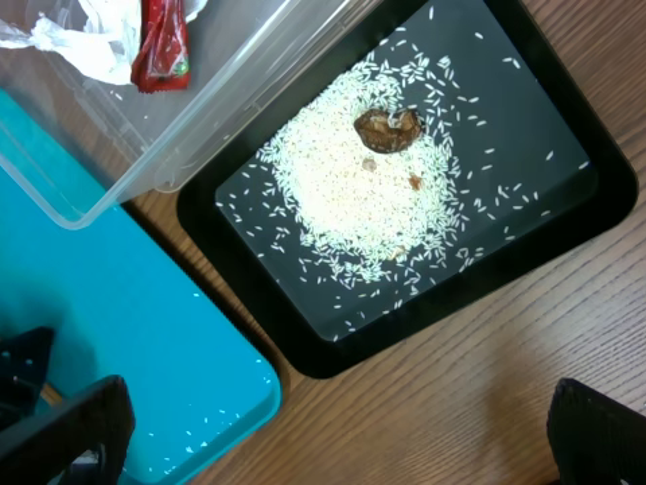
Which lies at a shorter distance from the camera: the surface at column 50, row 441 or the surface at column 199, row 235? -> the surface at column 50, row 441
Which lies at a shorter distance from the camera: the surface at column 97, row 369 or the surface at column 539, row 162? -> the surface at column 539, row 162
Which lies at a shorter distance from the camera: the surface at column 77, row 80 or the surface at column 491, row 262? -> the surface at column 491, row 262
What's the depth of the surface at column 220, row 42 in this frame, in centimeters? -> about 32.3 centimeters
